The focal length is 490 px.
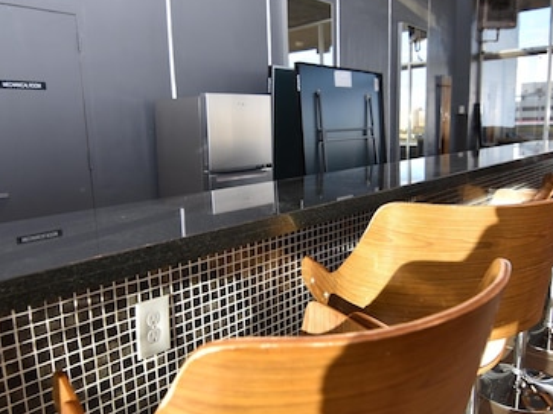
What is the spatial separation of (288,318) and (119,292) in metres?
0.61

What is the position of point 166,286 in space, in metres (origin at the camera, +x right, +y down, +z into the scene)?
(-0.25, 0.18, 1.11)

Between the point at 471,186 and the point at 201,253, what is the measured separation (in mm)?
2026

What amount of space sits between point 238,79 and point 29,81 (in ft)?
5.93

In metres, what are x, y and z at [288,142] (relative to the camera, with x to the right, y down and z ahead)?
(0.11, -0.56, 4.22)

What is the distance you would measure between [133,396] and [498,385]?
1.70 metres

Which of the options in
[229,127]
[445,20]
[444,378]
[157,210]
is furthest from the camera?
[445,20]

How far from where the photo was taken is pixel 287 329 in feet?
4.86

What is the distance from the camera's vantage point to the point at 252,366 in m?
0.48

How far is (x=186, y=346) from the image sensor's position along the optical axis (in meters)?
1.17

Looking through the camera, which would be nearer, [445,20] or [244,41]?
[244,41]

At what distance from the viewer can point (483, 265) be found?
48.5 inches

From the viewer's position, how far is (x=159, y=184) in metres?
3.75

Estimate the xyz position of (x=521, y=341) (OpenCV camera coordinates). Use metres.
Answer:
(1.08, 0.60, 2.15)

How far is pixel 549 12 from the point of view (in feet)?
26.1

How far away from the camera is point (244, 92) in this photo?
4.38 m

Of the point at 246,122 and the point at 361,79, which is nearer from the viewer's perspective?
the point at 246,122

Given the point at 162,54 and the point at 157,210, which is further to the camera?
the point at 162,54

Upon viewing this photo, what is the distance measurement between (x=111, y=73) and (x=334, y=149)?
1.87m

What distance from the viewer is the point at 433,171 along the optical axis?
1968 mm

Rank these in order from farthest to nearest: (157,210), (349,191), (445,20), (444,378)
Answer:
(445,20) > (349,191) > (157,210) > (444,378)

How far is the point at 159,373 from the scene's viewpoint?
112 cm

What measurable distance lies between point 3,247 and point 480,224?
105cm
